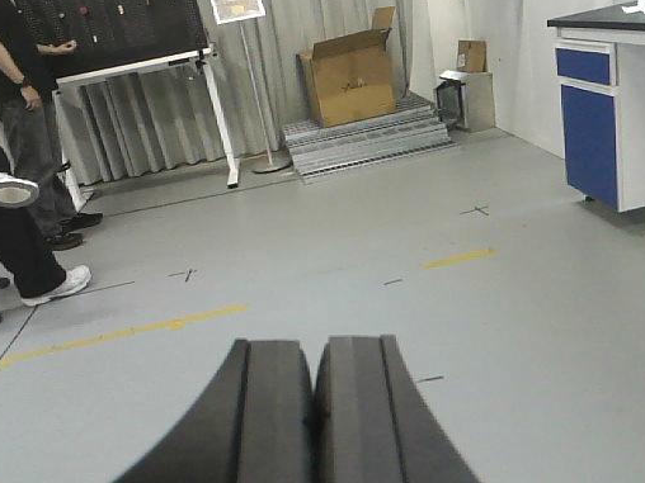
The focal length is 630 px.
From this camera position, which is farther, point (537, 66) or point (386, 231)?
point (537, 66)

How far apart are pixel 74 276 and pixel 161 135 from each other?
190.6 centimetres

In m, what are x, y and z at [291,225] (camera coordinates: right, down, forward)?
(-0.148, -0.079, 2.989)

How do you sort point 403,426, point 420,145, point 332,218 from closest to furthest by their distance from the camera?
point 403,426 < point 332,218 < point 420,145

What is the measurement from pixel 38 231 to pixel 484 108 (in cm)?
272.8

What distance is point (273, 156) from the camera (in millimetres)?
4238

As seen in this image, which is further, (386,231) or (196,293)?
(386,231)

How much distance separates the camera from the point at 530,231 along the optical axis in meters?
2.445

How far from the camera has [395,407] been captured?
9.8 cm

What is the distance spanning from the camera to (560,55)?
7.823 ft

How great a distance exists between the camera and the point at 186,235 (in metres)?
3.116

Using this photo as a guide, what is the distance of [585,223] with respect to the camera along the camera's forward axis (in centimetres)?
240.4

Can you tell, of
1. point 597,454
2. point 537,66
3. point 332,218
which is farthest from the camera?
point 537,66

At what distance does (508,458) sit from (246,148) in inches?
134.69

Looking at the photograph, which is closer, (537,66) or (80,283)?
(80,283)

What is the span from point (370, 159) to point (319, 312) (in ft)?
5.979

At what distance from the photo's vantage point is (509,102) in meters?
3.751

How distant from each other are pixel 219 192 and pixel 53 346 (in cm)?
169.1

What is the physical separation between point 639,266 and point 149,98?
3282mm

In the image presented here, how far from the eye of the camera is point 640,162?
219.1 centimetres

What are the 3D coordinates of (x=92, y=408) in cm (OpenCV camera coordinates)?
(-66.4, 48.3, 182.7)

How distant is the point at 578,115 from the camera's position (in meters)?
2.385

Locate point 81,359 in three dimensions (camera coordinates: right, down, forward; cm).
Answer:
(-80.6, 39.6, 211.7)
